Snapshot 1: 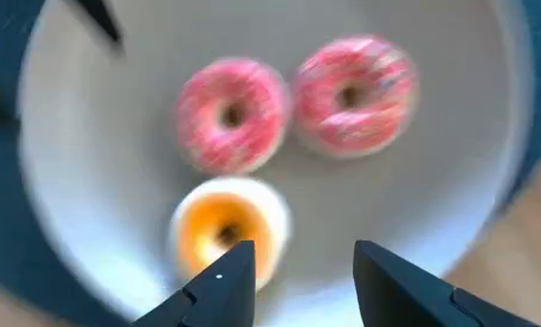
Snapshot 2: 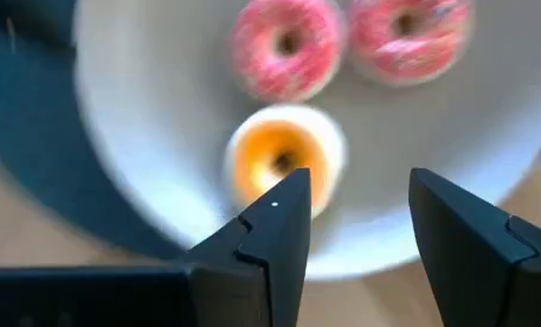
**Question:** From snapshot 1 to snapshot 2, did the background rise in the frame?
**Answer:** Yes

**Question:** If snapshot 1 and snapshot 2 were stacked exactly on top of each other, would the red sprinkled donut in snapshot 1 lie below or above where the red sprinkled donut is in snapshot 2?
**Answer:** Below

